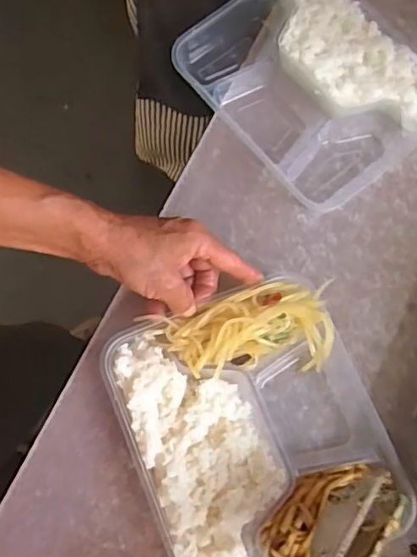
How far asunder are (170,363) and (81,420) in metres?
0.087

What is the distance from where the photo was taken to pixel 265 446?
17.14 inches

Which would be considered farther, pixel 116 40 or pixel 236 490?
pixel 116 40

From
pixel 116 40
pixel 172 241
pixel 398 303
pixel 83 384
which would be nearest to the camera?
pixel 172 241

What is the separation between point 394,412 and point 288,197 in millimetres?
200

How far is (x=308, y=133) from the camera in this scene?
1.710 feet

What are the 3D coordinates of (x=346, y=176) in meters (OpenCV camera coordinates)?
(0.122, -0.092, 0.529)

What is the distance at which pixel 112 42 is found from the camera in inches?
60.33

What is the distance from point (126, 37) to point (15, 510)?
53.31 inches

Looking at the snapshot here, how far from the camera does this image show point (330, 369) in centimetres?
48.7

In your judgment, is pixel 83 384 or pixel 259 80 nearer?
pixel 83 384

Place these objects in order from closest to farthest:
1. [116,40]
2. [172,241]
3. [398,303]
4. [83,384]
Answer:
[172,241], [83,384], [398,303], [116,40]

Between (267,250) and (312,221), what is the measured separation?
0.161 ft

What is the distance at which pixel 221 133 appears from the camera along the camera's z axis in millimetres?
525

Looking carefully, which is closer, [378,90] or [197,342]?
[197,342]

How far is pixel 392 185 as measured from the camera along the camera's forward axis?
532 millimetres

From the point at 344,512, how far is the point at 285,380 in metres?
0.125

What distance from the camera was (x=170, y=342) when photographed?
44.5 centimetres

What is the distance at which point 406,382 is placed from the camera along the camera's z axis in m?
0.489

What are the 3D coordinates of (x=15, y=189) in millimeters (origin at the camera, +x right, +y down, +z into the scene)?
(-127, -58, 362)

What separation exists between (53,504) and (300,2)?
478mm

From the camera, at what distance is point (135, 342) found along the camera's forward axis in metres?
0.448

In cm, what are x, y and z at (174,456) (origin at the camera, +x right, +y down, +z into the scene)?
(-2.6, 13.2, 42.6)
